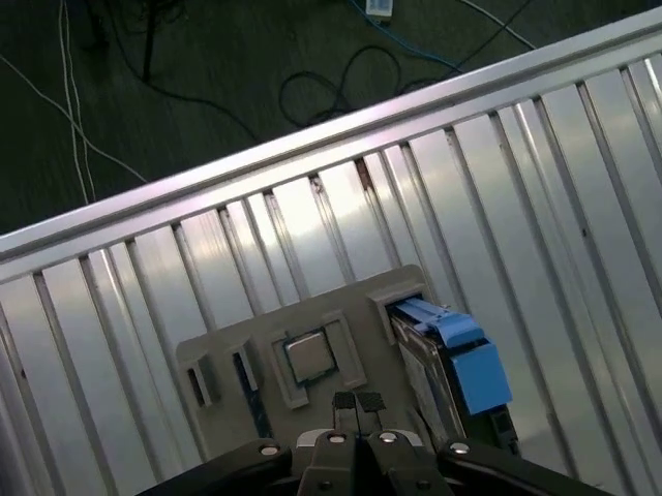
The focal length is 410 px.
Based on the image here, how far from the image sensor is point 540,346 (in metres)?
0.338

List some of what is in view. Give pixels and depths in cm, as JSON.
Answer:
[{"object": "processor chip", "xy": [310, 357], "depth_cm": 31.7}]

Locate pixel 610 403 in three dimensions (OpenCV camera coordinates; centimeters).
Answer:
(23.4, 12.5, 33.6)

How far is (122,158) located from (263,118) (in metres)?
0.425

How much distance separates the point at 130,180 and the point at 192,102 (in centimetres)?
28.8

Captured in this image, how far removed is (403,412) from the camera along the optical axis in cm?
32.4

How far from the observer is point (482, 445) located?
11.0 centimetres

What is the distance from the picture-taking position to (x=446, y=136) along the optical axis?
1.146 feet

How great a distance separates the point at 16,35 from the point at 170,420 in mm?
1388

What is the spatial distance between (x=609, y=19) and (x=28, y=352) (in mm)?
1615

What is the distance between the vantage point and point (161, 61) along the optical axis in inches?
46.63

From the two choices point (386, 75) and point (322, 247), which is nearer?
point (322, 247)

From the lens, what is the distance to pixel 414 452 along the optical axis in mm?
108

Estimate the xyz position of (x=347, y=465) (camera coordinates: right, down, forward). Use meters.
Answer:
(0.004, 0.051, 0.097)

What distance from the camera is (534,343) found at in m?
0.337

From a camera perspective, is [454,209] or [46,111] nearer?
[454,209]

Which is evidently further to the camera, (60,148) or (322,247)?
(60,148)

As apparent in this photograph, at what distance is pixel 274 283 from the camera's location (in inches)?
13.30
